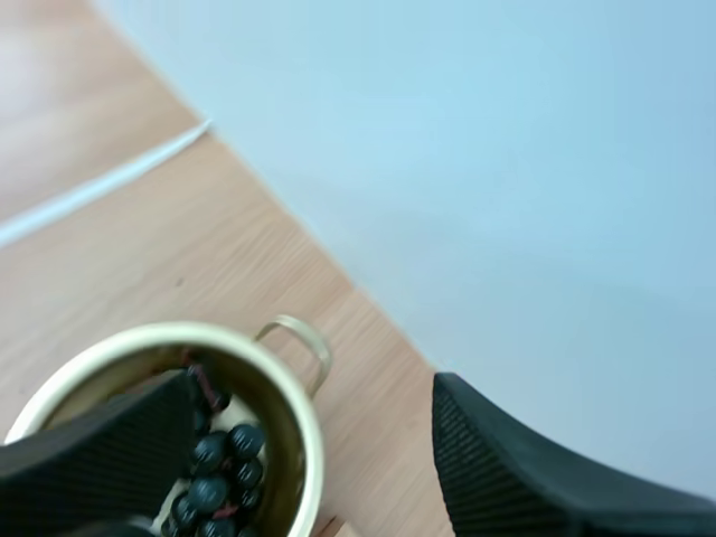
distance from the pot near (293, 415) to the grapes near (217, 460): 5.2 centimeters
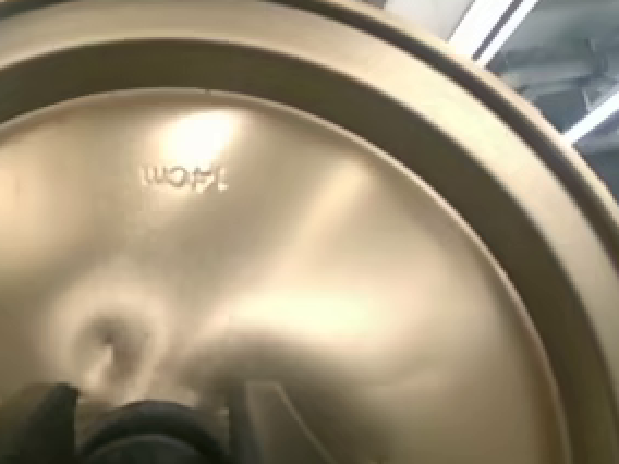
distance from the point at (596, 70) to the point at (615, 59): 12.9 centimeters
